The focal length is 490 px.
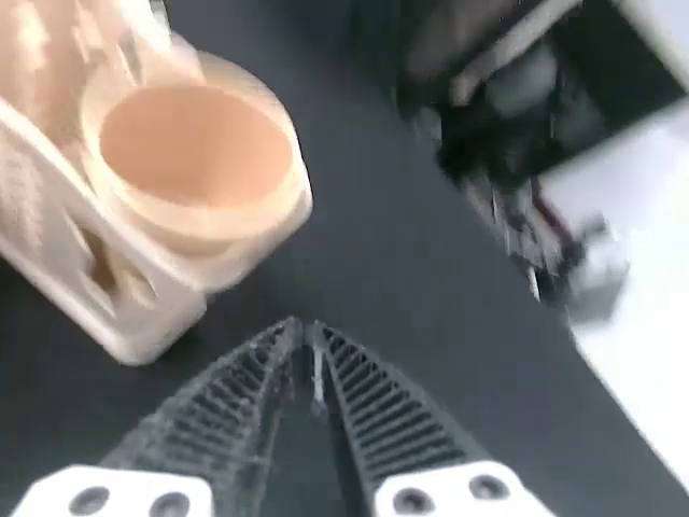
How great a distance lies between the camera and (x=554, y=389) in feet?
1.519

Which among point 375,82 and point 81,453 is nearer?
point 81,453

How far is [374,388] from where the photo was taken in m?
0.101

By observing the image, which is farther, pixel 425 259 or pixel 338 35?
pixel 338 35

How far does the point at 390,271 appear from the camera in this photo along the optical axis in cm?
41.7

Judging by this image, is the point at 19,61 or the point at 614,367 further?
the point at 614,367

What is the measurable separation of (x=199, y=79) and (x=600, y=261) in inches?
46.91

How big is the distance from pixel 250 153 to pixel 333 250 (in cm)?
18.2

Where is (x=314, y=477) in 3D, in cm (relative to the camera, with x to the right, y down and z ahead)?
(-1.5, 14.9, 32.3)

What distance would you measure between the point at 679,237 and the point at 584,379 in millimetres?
822

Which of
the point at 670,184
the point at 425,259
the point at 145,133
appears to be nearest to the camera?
the point at 145,133

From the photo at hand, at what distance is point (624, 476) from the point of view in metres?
0.468

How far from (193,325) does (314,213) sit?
13.6 cm

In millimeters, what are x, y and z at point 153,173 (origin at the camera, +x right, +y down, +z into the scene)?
(-91, -38, 240)

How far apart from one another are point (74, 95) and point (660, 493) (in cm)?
60.6

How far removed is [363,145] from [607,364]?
0.795 m

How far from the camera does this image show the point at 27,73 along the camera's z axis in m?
0.239

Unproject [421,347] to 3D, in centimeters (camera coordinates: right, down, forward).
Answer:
(6.9, 7.9, 40.4)

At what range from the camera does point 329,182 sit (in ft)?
1.382

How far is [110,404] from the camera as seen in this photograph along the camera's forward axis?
28.3 centimetres

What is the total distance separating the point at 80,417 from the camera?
273 mm

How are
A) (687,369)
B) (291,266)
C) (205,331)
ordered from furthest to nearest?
(687,369), (291,266), (205,331)

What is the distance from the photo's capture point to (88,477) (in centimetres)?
7.6
